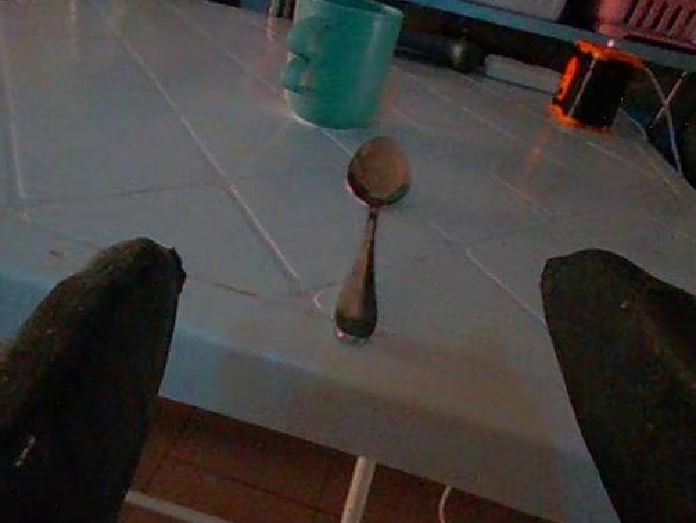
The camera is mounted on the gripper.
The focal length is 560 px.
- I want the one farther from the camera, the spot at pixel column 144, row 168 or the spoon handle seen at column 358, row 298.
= spot at pixel column 144, row 168
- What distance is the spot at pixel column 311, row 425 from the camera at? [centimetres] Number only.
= 20.7
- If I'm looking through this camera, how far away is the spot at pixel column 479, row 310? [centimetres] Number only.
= 25.0
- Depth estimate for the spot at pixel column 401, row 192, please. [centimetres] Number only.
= 33.6
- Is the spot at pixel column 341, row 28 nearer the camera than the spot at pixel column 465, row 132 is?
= yep
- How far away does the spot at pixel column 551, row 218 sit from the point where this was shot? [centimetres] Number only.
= 36.2
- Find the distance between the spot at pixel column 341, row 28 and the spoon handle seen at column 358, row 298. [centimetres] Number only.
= 22.1
